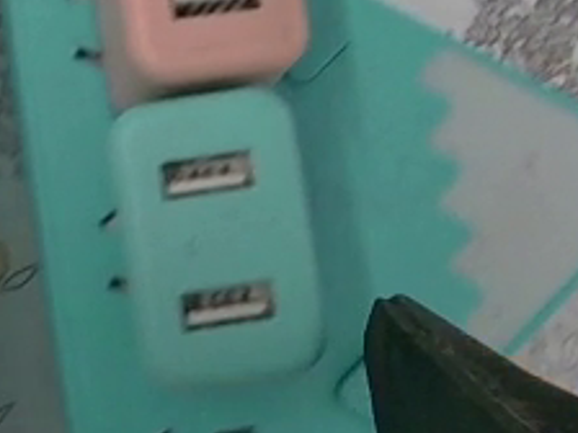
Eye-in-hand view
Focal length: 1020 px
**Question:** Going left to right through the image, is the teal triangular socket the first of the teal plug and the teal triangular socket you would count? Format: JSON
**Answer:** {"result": "no"}

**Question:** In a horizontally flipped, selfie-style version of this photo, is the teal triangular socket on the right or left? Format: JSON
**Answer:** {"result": "left"}

